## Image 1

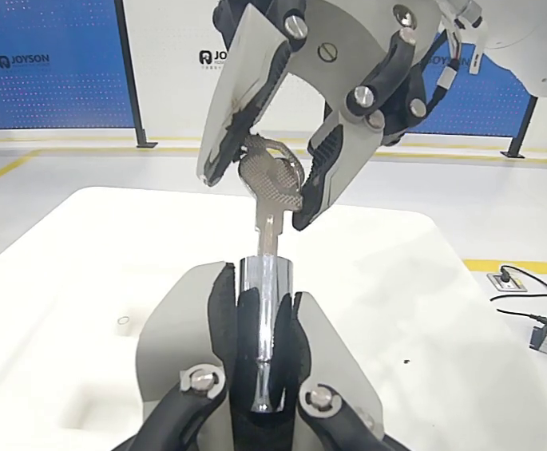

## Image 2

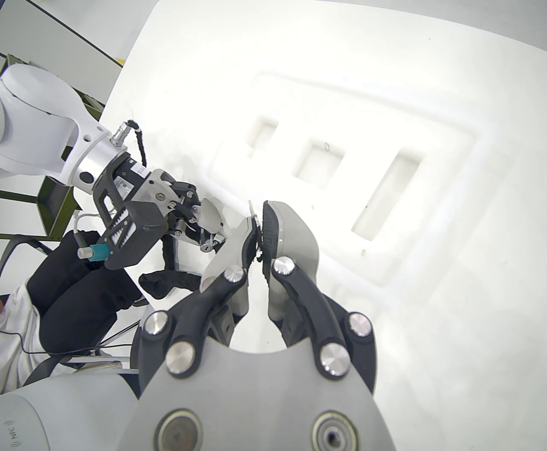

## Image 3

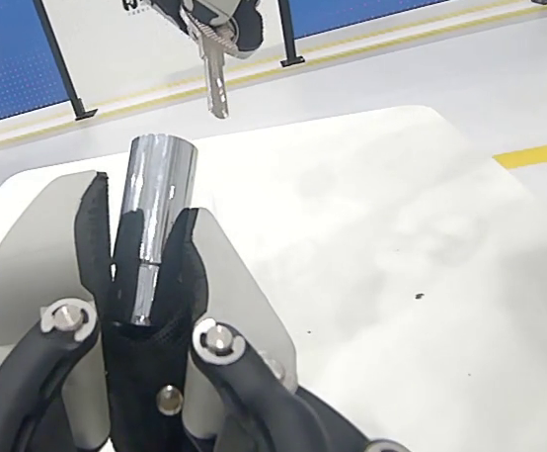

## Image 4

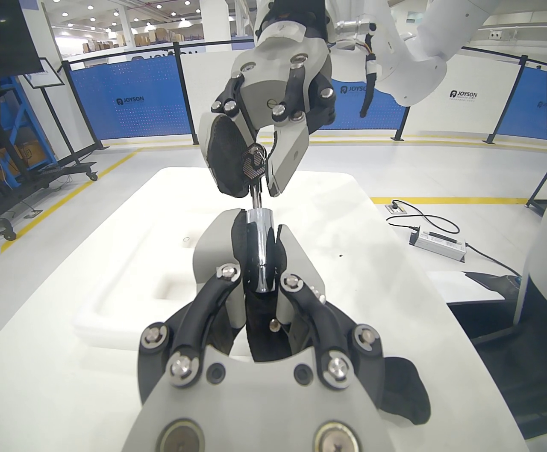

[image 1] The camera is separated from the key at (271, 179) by 144 mm.
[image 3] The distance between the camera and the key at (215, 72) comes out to 173 mm.
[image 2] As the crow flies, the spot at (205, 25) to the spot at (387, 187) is 485 mm.
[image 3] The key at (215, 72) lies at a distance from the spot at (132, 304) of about 102 mm.
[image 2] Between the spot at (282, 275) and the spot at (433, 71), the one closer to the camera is the spot at (282, 275).
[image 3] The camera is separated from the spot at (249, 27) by 194 mm.
